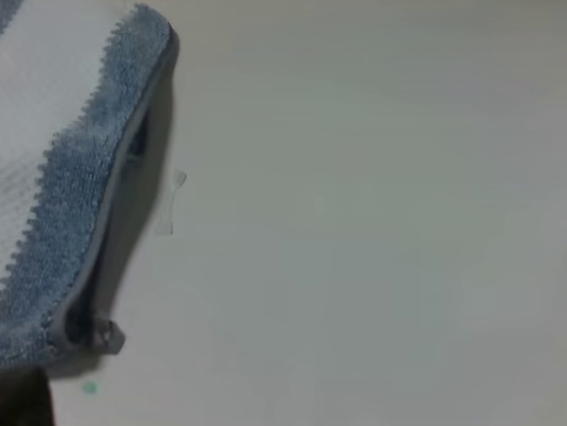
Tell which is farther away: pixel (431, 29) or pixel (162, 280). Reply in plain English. Depth comparison of pixel (431, 29) and pixel (162, 280): the farther is pixel (431, 29).
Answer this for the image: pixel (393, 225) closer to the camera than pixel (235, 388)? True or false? false
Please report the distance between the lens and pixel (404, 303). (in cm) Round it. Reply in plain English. From the lens, pixel (404, 303) is about 44 cm away.
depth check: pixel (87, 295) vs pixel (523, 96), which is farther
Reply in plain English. Of the pair pixel (87, 295) and pixel (523, 96), the one farther out is pixel (523, 96).
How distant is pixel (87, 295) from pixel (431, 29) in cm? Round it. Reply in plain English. From pixel (431, 29) to pixel (87, 295) it is 35 cm.
